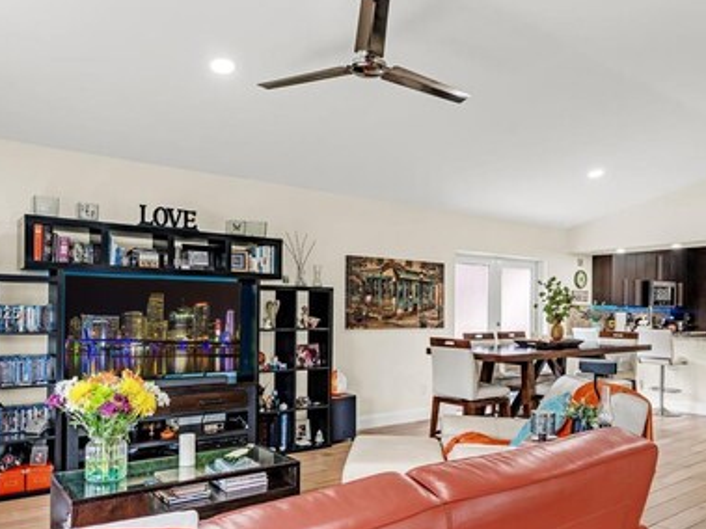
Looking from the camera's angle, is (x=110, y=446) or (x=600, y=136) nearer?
(x=110, y=446)

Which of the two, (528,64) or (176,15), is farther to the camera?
(528,64)

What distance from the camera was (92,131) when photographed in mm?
4345

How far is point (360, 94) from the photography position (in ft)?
14.0

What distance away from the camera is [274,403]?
5118 mm

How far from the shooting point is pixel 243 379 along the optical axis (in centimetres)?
488

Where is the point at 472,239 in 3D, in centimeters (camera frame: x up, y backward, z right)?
(29, -713, 142)

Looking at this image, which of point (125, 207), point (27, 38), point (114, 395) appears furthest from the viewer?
point (125, 207)

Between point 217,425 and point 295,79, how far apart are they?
2803 millimetres

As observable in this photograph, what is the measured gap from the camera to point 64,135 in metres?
4.36

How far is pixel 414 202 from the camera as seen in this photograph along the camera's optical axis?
643 cm

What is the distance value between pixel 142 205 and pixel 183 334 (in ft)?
3.37

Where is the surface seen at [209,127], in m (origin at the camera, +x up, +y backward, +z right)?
(0.97, -4.47, -1.02)

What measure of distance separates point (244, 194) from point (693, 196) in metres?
5.09

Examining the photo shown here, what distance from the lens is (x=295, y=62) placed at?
12.1ft

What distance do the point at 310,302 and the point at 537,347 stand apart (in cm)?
209

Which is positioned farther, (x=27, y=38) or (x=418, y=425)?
(x=418, y=425)

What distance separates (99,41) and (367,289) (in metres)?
3.46

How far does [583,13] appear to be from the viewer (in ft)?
10.9

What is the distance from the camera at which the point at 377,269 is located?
622 centimetres

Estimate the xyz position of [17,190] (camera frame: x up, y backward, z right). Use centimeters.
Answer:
(50, -438, -234)

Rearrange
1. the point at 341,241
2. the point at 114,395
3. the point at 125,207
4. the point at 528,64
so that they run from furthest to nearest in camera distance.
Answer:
the point at 341,241 > the point at 125,207 > the point at 528,64 > the point at 114,395

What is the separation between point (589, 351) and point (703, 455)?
131cm
